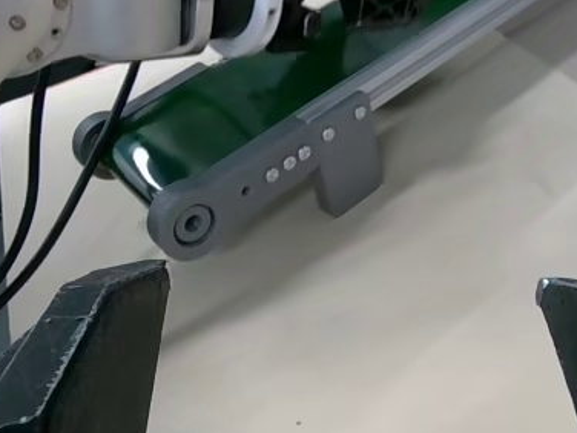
depth to the spot at pixel column 25, row 22: 9.1 inches
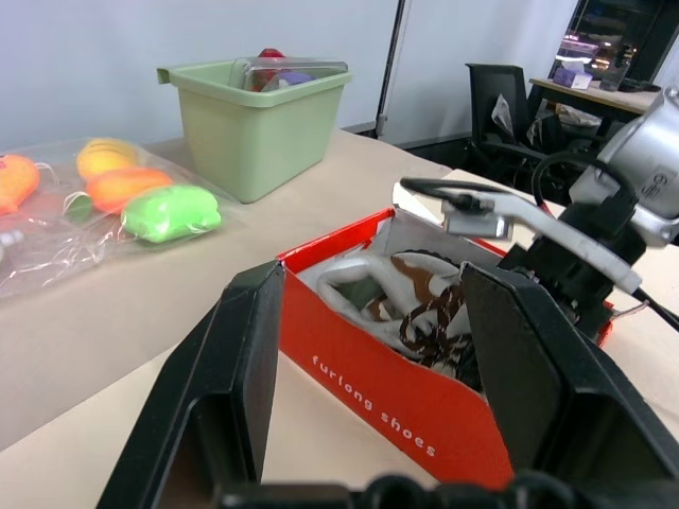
depth to the spot at pixel column 223, row 137: 19.0 inches
